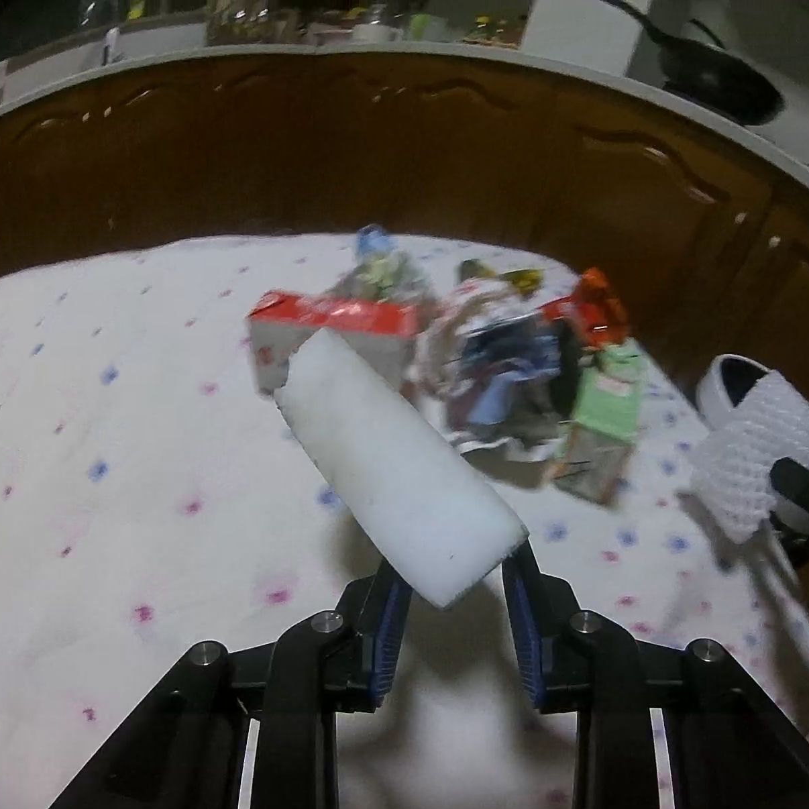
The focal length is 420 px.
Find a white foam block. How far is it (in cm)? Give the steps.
Location: (394, 463)
Edge pixels: (344, 505), (431, 426)
Span in pixels = sqrt((431 - 344)**2 + (505 - 426)**2) = 118 px
Actual span ~ 2.9 cm
Distance = focal length * actual span / span in pixels = 420 * 2.9 / 118 = 10.3 cm
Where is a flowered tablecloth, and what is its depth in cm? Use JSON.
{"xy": [106, 437], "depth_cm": 15.8}
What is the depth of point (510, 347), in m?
0.18
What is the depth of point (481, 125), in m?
0.69
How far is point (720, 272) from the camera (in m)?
0.55
